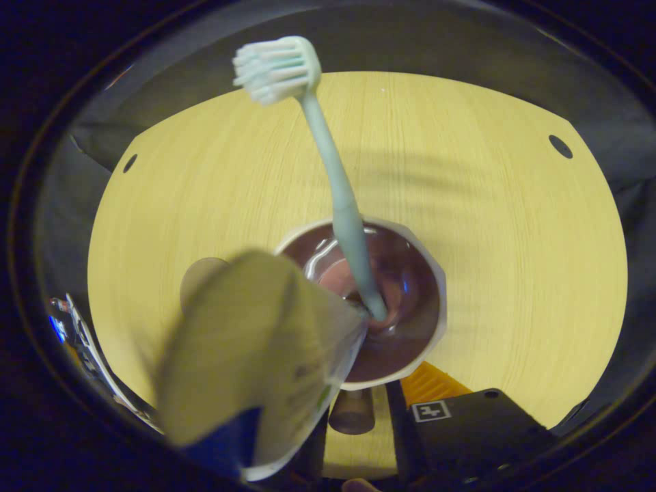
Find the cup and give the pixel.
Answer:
[367, 300]

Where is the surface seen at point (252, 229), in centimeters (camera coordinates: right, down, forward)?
(-7.3, -1.9, 20.8)

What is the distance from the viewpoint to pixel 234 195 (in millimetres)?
223

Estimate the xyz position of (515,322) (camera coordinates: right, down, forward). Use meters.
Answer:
(0.172, 0.076, 0.143)

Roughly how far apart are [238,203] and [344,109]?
182 millimetres

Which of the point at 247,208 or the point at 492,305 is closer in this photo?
the point at 492,305

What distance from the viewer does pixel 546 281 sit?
0.15 meters

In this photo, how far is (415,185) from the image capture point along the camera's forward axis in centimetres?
19.7

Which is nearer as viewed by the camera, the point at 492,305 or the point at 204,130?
the point at 492,305

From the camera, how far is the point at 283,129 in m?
0.24

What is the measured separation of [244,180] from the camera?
8.91 inches

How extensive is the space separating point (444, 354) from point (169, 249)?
0.32 metres

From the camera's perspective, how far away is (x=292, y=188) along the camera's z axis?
216mm

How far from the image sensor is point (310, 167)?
0.720 feet

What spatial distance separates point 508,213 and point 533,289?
3.61 inches

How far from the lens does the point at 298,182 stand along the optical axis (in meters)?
0.22

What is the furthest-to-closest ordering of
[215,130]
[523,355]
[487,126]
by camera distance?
[215,130]
[487,126]
[523,355]

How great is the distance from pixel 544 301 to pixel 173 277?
402 mm
